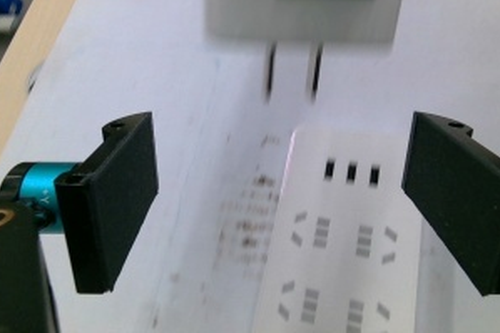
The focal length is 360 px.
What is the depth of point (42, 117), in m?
0.354
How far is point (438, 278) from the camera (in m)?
0.221
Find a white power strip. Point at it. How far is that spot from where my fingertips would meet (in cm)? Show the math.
Where the fingertips would meet: at (280, 156), depth ≈ 11.4 cm
White power strip: at (338, 240), depth ≈ 21.7 cm
Forward = object depth − fingertip depth = 21.7 − 11.4 = 10.3 cm
Right of the fingertips ≈ 4.4 cm
Down from the fingertips ≈ 5.7 cm
Straight-line distance = √(forward² + right² + down²) = √(10.3² + 4.4² + 5.7²) = 12.6 cm
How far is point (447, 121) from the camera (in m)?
0.103
